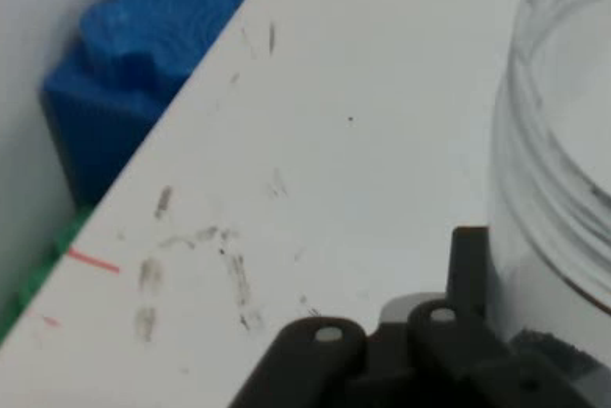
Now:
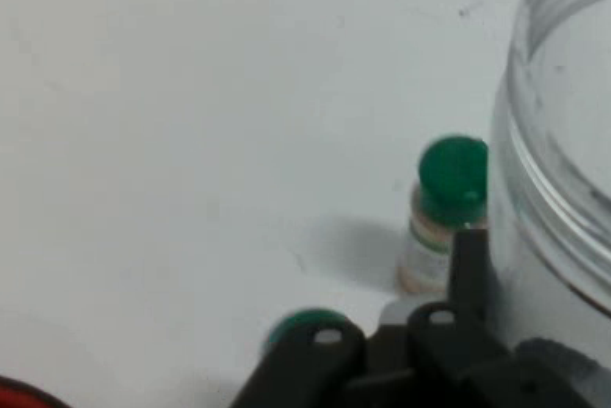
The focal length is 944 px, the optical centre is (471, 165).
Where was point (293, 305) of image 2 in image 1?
out of view
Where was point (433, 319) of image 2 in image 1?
on the gripper
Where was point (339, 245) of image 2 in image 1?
out of view
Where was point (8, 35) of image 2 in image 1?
[461, 182]
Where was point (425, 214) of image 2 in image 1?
out of view
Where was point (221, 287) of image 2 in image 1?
out of view
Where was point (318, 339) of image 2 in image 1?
on the gripper
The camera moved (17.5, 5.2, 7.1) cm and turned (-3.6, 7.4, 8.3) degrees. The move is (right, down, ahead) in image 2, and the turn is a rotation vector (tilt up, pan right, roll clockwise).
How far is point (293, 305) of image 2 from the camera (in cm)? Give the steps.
In image 1: out of view, so can't triangulate
Estimated depth ≈ 46.6 cm
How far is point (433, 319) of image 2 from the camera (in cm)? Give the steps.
In image 1: it moves with the camera, so can't triangulate
Estimated depth ≈ 14.5 cm
